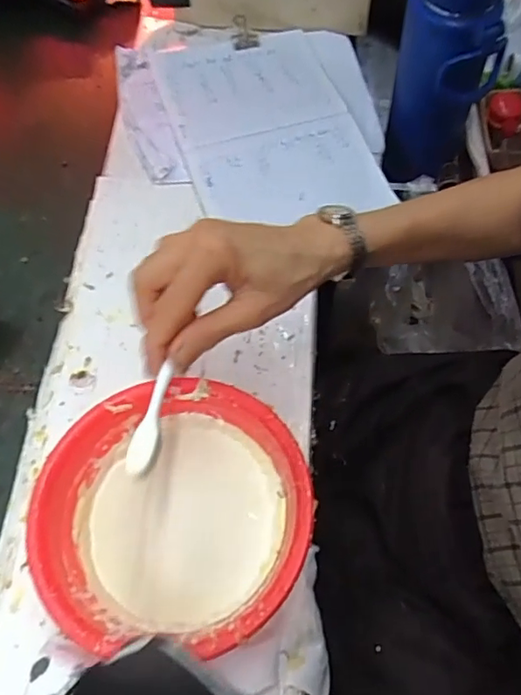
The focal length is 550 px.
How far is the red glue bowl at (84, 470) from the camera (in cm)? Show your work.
Opposite edges: (25, 519), (315, 519)
Actual size ~ 21.9 cm
Size in the image = 315 - 25 = 290 px
Depth = focal length * actual size / size in the image = 550 * 21.9 / 290 = 41.5 cm
